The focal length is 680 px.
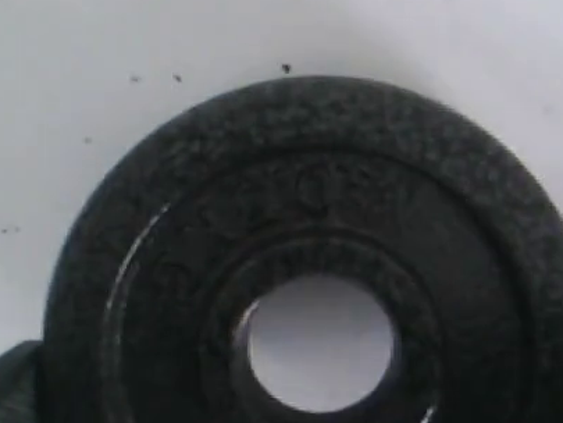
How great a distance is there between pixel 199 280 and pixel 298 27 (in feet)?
0.16

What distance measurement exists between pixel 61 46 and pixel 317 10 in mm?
47

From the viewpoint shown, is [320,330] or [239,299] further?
[320,330]

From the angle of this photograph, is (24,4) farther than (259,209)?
Yes

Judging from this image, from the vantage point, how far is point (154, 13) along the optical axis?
0.12 meters

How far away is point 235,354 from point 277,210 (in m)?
0.02

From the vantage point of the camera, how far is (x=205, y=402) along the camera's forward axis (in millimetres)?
105

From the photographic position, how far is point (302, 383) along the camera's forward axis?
13.9 cm

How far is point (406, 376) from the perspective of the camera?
4.13 inches

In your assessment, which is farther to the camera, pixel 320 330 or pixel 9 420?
pixel 320 330

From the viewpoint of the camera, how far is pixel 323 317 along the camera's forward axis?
0.440 ft

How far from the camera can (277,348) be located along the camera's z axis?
138mm

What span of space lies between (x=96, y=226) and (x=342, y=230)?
3.6 centimetres

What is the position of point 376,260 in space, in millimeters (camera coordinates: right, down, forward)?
(14, 7, 103)

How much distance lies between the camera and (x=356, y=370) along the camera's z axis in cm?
13.6

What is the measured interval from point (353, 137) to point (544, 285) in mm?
36

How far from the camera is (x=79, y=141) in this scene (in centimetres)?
13.2

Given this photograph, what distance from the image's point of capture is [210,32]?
12.2 cm

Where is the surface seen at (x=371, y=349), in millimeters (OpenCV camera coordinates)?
(18, 27, 135)

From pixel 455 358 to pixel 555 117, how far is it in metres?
0.05

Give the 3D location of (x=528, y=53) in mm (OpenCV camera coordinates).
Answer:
(42, -27, 115)
